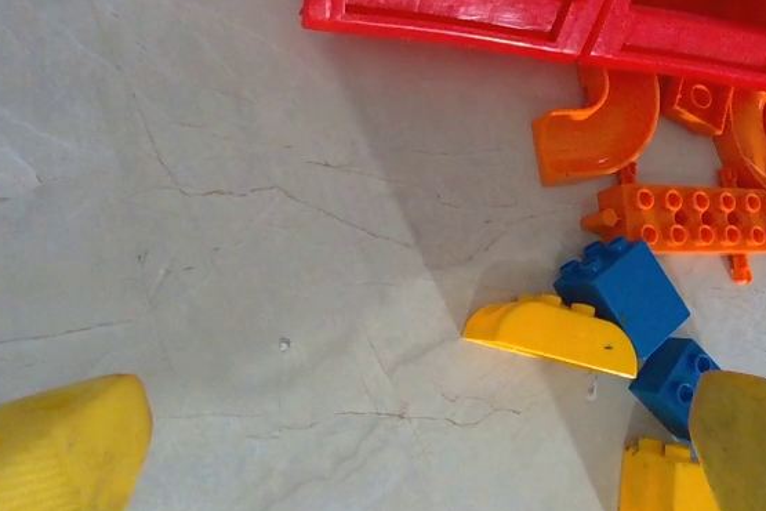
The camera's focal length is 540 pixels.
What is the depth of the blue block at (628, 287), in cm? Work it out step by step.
Actual size ≈ 3.4 cm
Opposite edges: (600, 316), (656, 261)
Size in the image = √((656 − 600)² + (316 − 261)²) = 78 px
Distance = focal length × actual size / size in the image = 540 × 3.4 / 78 = 23.5 cm
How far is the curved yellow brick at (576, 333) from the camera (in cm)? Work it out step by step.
Actual size ≈ 6.2 cm
Opposite edges: (476, 311), (631, 346)
Size in the image = √((631 − 476)² + (346 − 311)²) = 159 px
Distance = focal length × actual size / size in the image = 540 × 6.2 / 159 = 21.1 cm
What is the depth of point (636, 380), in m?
0.244
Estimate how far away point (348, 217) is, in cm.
22.2
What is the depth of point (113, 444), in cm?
8.3
